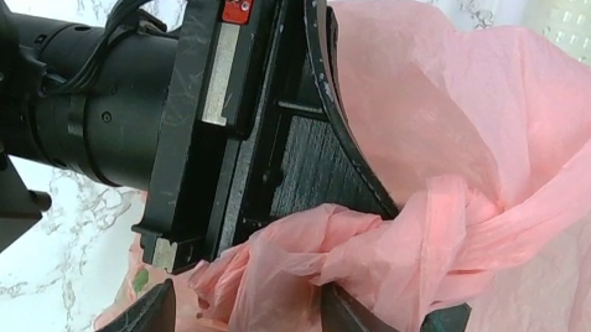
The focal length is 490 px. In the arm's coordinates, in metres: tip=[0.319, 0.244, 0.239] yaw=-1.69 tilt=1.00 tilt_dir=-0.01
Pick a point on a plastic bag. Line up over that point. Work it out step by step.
Plastic bag: pixel (487, 133)
Spot straight below the gripper: (299, 290)
Error right in the picture ≈ 0.070 m
Error up in the picture ≈ 0.045 m
Picture right, in the arm's axes = (cos(yaw), sin(yaw)) = (cos(-1.69), sin(-1.69)) = (-0.119, -0.993)
Picture up, in the arm's axes = (-sin(yaw), cos(yaw)) = (0.993, -0.119)
Move = error right * picture right + error up * picture up = 0.070 * (-0.119, -0.993) + 0.045 * (0.993, -0.119) = (0.036, -0.075) m
Target = tip + move = (0.319, 0.244) + (0.036, -0.075) = (0.355, 0.169) m
Distance to move = sqrt(0.036^2 + (-0.075)^2) = 0.083 m
Lined up to begin with (within 0.02 m)? 0.083 >= 0.02, so no
